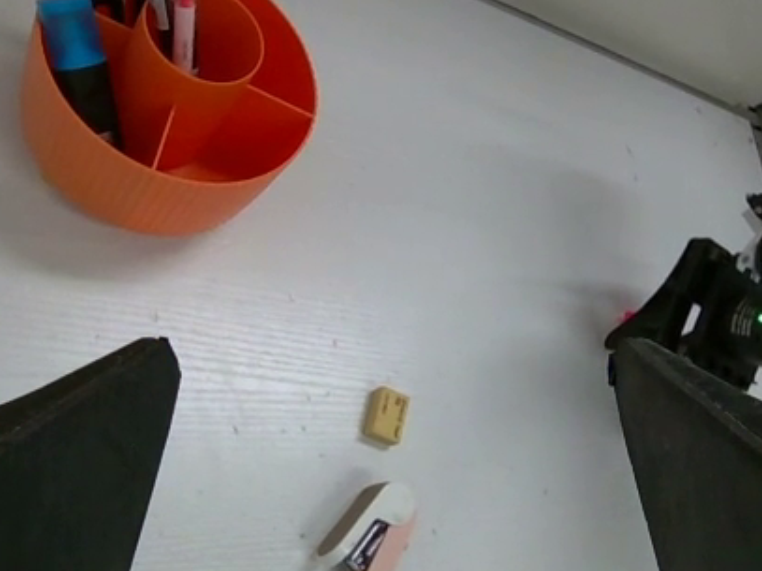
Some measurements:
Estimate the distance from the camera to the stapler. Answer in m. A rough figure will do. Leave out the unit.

0.42

